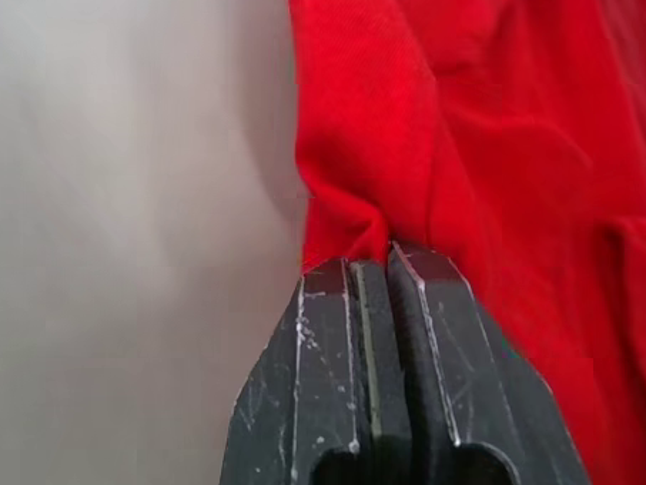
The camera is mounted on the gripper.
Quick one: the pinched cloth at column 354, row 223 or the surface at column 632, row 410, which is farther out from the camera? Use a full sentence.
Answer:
Given the surface at column 632, row 410 and the pinched cloth at column 354, row 223, the farther one from the lens is the surface at column 632, row 410.
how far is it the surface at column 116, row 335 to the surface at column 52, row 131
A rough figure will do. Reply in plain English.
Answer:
Straight-line distance, the surface at column 116, row 335 to the surface at column 52, row 131: 36 millimetres.
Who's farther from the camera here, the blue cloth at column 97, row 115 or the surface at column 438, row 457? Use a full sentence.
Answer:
I'd need a view that shows the blue cloth, and this one doesn't.
